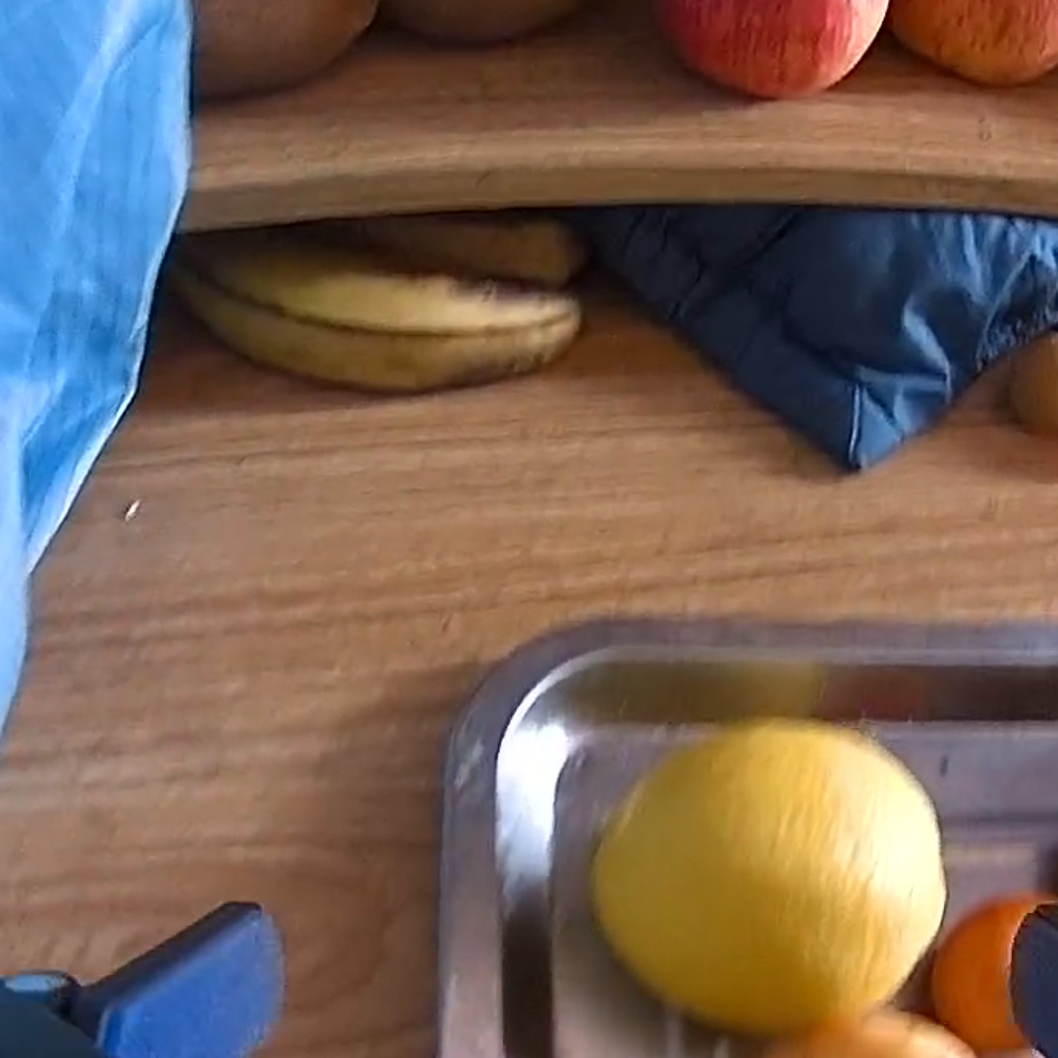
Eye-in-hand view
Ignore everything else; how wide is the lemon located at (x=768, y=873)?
about 0.063 meters
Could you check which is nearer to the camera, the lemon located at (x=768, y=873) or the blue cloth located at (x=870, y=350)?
the lemon
